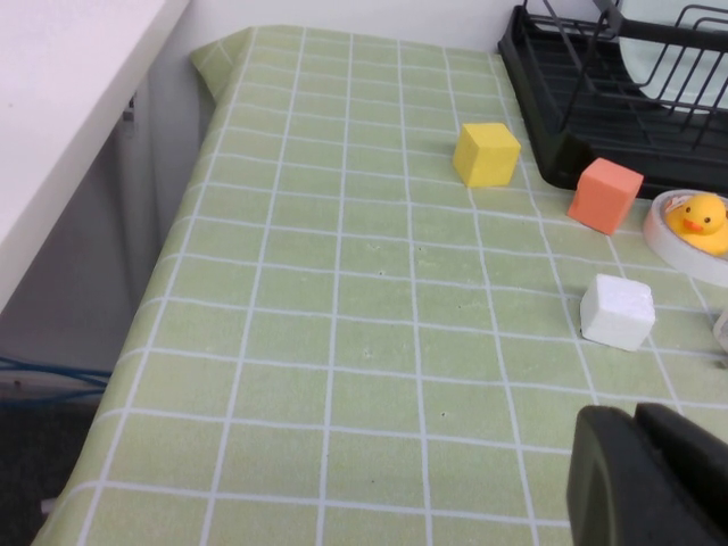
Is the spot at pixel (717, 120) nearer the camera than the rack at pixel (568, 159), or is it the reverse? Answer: The rack at pixel (568, 159)
